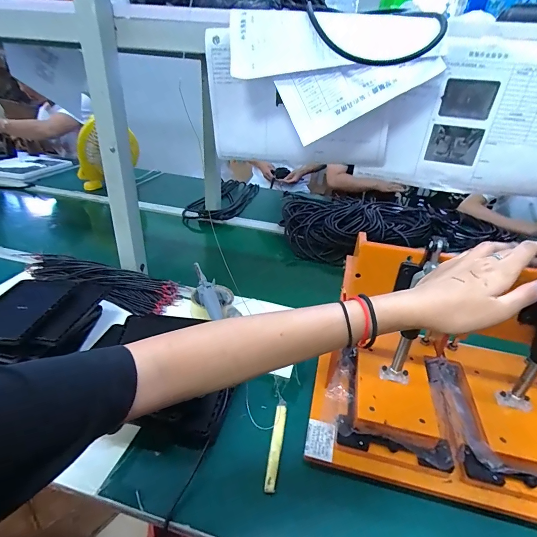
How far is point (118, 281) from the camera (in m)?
0.735
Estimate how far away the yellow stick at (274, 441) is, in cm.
47.4
